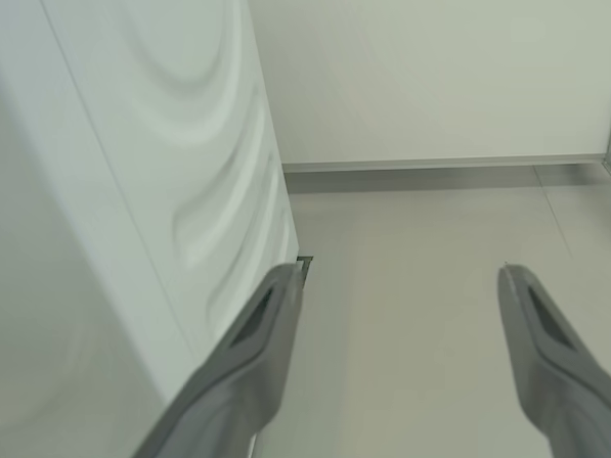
### From the camera's point of view, how much farther is the spot at [576, 173] than the machine @ [134, 123]?
60.8 centimetres

### From the camera's point of view, how much farther is the white wheeled panel @ [462, 19] than the spot at [369, 407]?
18.3 centimetres

### From the camera's point of view, how much farther is the spot at [446, 73] than the spot at [143, 362]?
47.7 centimetres

### From the camera's point of view, how much farther is the spot at [285, 128] than the spot at [263, 126]?
23.1 centimetres

### Report the depth value at the spot at [480, 318].
69.2 centimetres

